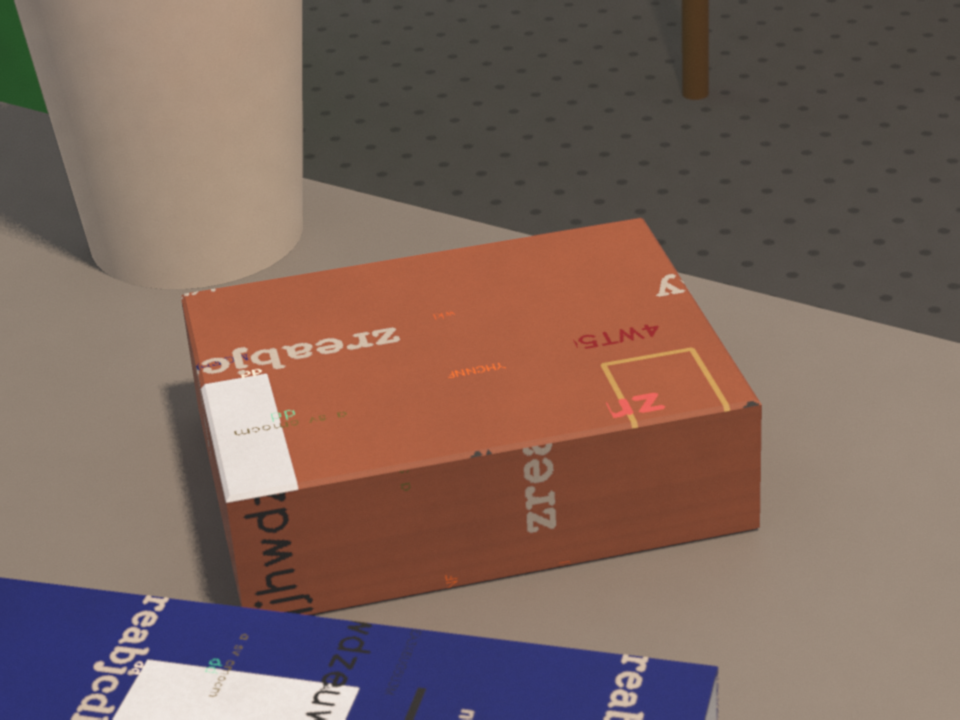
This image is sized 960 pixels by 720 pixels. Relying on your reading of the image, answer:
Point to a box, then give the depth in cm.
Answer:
[467,417], 36.5 cm

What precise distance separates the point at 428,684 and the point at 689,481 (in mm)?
84

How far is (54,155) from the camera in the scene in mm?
526

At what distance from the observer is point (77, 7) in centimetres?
42.4

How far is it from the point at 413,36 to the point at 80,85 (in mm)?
1957

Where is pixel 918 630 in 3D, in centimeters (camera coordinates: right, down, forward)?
(7.4, 4.6, 35.3)

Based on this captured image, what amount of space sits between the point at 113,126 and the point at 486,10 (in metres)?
2.013

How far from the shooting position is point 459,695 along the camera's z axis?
300 millimetres

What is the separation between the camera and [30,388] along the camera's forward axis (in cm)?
43.4

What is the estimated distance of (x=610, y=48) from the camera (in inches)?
90.95

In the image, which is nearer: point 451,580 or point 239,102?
point 451,580

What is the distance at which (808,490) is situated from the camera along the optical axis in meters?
0.388

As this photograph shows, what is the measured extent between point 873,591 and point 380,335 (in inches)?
3.98

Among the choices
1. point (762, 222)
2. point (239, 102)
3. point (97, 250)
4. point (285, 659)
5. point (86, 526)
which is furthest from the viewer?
point (762, 222)

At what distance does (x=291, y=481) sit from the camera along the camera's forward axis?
1.153 feet

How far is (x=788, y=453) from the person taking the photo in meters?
0.399

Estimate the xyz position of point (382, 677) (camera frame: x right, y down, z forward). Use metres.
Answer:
(-0.014, 0.046, 0.304)

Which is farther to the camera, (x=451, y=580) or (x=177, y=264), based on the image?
(x=177, y=264)
